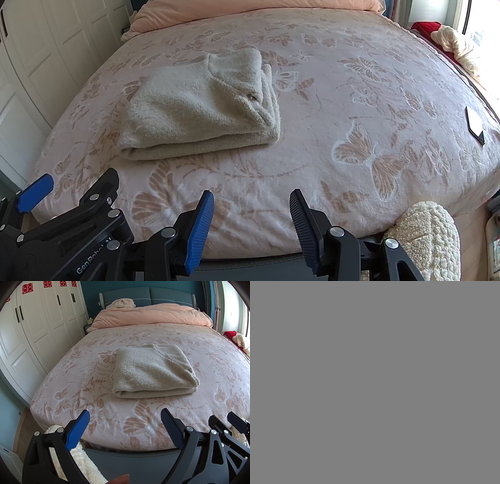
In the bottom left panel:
(1) Is the pink butterfly-patterned bed cover near (97, 368) nearer the camera than the beige knitted garment near (154, 371) is?
A) Yes
B) No
Solution: B
(2) Would you say the pink duvet near (149, 315) lies more than 200 centimetres from where the camera is?
A) No
B) Yes
Solution: A
(3) What is the depth value of the spot at pixel (116, 301)?
A) 252 centimetres
B) 116 centimetres
C) 53 centimetres
Solution: B
(4) If I'm looking through this camera, how far away is the spot at pixel (49, 370)?
A) 94 centimetres
B) 46 centimetres
Solution: A
(5) depth from camera for the spot at pixel (145, 433)
A) 10 centimetres
B) 5 centimetres
C) 20 centimetres
D) 3 centimetres
Solution: C
(6) What's the z-distance of the spot at pixel (101, 420) from the camera?
A) 41 centimetres
B) 8 centimetres
C) 24 centimetres
D) 14 centimetres
Solution: C
(7) The spot at pixel (101, 420) and the beige knitted garment near (154, 371): distance?
A) 19 centimetres
B) 54 centimetres
C) 27 centimetres
D) 38 centimetres
Solution: A
